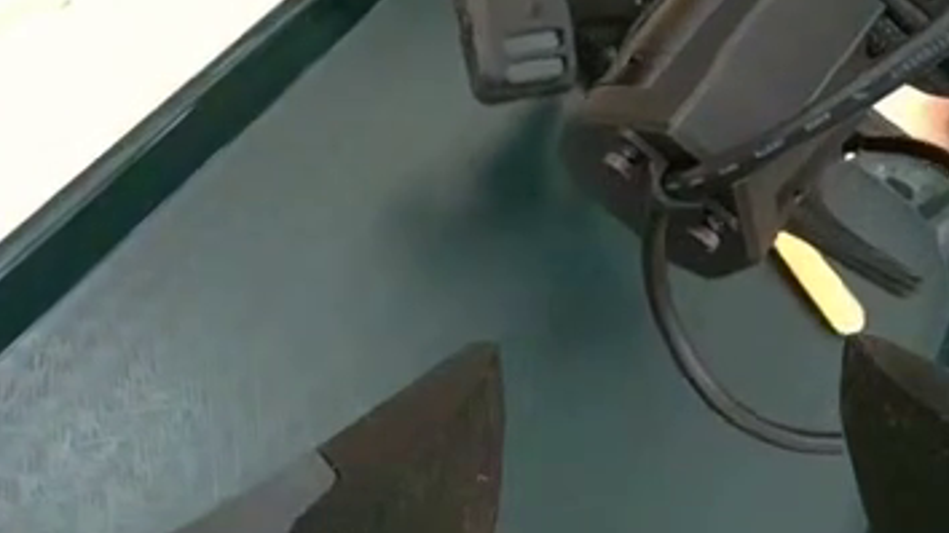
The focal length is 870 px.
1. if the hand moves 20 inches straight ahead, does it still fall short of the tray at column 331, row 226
No.
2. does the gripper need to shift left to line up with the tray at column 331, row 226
Yes.
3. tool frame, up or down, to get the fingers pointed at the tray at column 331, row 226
Down.
